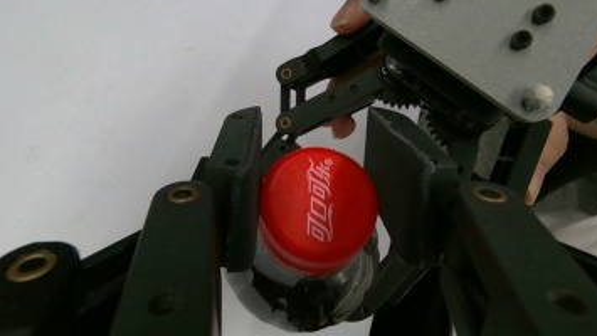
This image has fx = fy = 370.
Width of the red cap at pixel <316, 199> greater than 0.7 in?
Yes
